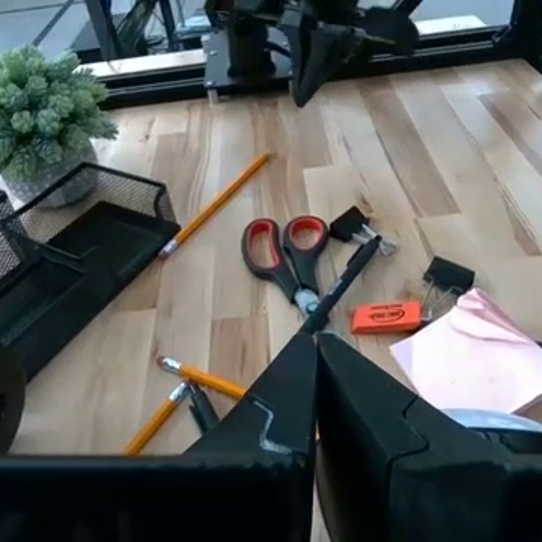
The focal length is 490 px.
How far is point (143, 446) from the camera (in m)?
0.305
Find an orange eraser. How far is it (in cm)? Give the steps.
Pixel: (393, 316)
Opposite edges: (353, 320), (421, 315)
Size in pixels = sqrt((421 - 353)^2 + (320 - 315)^2) = 68 px
True size ≈ 4.6 cm
Depth = focal length * true size / size in pixels = 490 * 4.6 / 68 = 33.1 cm
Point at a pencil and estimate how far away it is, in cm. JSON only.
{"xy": [240, 181], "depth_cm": 49.2}
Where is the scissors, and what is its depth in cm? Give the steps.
Pixel: (294, 255)
Opposite edges: (242, 255), (317, 266)
Size in pixels = sqrt((317 - 242)^2 + (266 - 255)^2) = 76 px
True size ≈ 6.4 cm
Depth = focal length * true size / size in pixels = 490 * 6.4 / 76 = 41.3 cm
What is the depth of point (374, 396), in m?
0.074
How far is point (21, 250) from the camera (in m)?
0.385
